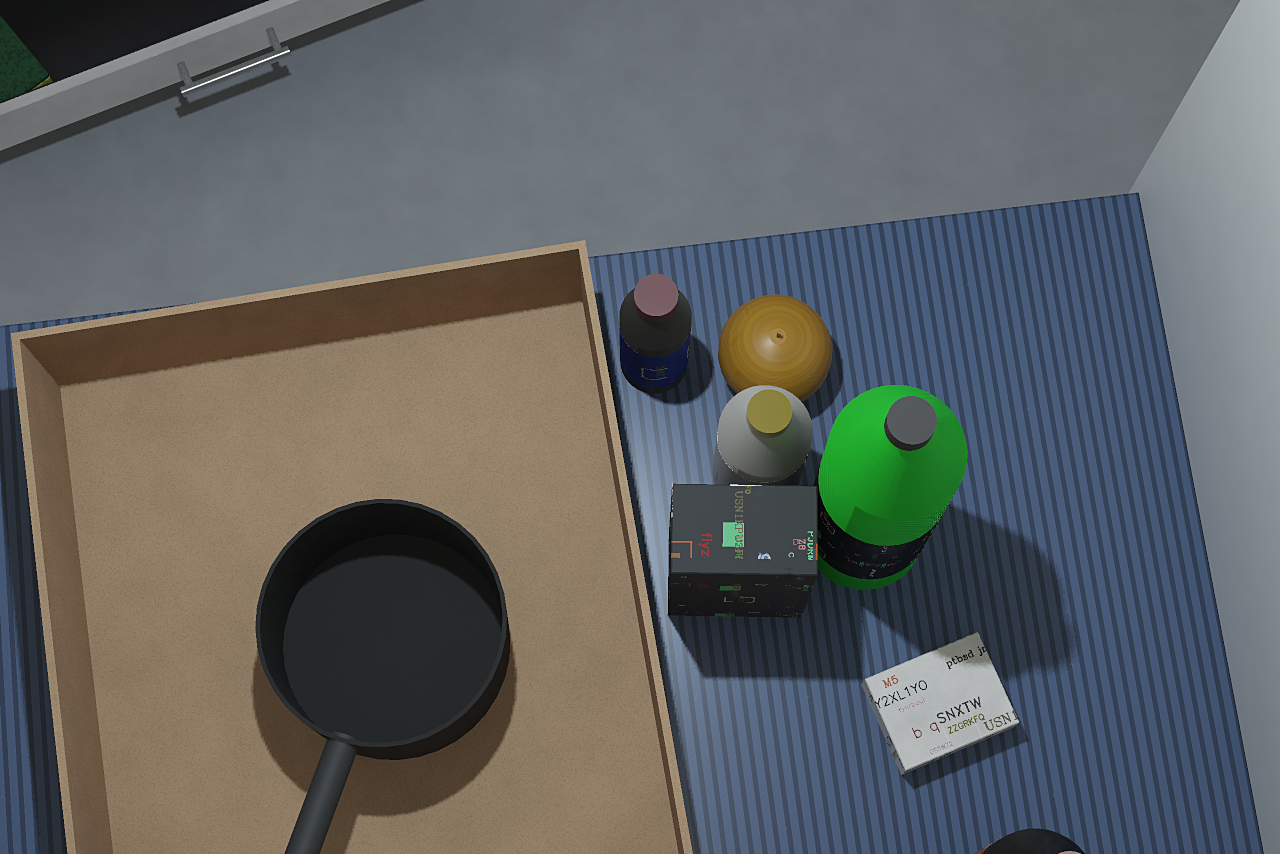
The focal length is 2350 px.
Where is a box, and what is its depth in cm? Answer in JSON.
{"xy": [939, 703], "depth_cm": 164.0}
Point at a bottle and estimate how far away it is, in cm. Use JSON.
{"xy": [654, 335], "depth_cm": 160.6}
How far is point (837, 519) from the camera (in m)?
1.531
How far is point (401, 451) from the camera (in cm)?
171.2
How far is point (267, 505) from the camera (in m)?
1.701
